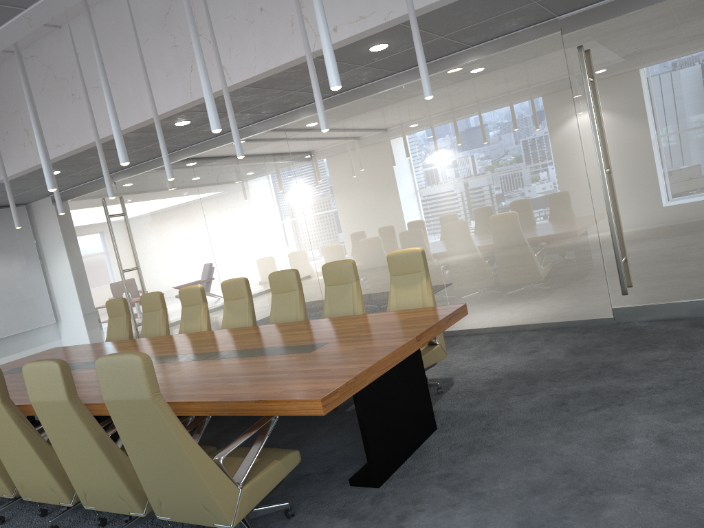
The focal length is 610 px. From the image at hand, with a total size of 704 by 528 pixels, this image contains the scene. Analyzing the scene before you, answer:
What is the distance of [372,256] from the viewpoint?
8533 millimetres

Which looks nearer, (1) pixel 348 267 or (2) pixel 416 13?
(2) pixel 416 13

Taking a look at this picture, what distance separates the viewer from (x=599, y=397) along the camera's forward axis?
16.3 ft

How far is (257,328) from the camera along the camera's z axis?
21.6 feet

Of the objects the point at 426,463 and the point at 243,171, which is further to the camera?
the point at 243,171

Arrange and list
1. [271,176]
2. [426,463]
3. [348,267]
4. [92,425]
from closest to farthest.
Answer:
[92,425]
[426,463]
[348,267]
[271,176]

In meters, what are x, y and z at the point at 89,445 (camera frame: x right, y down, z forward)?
(-1.66, 1.15, 3.84)

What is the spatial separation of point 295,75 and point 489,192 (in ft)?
8.90

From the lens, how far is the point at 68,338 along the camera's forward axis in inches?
505

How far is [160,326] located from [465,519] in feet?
19.1

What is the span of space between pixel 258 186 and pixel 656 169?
550cm

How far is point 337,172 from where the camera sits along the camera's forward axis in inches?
338

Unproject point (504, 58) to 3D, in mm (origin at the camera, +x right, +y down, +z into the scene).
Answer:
(1774, -2391, 7104)

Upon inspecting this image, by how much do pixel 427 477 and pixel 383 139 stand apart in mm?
4988

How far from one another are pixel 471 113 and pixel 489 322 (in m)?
2.63

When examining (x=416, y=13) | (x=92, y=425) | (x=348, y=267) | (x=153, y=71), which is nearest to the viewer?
(x=92, y=425)

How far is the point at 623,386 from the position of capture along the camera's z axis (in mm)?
5075

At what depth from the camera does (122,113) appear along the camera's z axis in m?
7.49

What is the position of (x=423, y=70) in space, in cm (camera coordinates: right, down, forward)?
(55, -148, 467)

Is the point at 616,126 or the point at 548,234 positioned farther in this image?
the point at 548,234

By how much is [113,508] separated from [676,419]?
3908 mm

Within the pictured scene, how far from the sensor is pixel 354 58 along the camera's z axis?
6.58 metres

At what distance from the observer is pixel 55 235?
1240 cm
